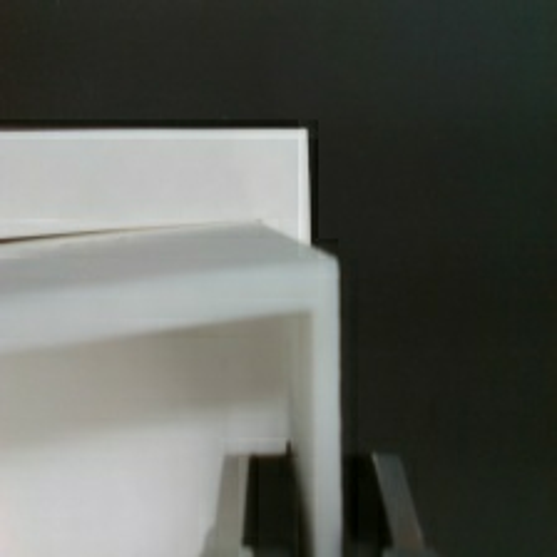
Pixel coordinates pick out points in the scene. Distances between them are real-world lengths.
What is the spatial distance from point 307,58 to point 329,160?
0.03 metres

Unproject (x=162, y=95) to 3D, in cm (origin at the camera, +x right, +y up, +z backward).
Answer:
(-5.2, 4.4, -17.2)

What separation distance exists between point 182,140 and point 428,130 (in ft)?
0.43

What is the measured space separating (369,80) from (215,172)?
0.295 ft

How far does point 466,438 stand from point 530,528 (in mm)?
61

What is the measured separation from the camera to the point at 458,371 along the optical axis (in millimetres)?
221

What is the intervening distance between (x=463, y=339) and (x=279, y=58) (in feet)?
0.44

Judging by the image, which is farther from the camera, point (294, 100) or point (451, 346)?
point (451, 346)

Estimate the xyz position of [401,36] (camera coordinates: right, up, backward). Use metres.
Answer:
(0.061, 0.068, -0.201)

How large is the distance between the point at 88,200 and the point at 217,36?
7.1cm

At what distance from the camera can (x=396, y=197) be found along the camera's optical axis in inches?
8.07

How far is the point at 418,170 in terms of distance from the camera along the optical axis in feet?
0.68

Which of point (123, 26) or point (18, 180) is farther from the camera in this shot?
point (123, 26)

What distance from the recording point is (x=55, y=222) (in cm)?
13.7

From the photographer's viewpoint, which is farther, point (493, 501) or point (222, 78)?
point (493, 501)

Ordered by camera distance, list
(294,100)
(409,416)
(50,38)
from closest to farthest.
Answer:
(50,38) → (294,100) → (409,416)

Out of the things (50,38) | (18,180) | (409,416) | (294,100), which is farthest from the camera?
(409,416)

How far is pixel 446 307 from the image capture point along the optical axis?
8.52 inches

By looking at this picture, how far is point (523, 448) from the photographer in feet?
0.78

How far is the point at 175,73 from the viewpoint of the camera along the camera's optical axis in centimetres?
17.3

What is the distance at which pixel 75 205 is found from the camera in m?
0.14

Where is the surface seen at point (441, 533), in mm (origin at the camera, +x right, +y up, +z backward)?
(90, -83, -224)

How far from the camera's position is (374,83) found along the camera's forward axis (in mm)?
198
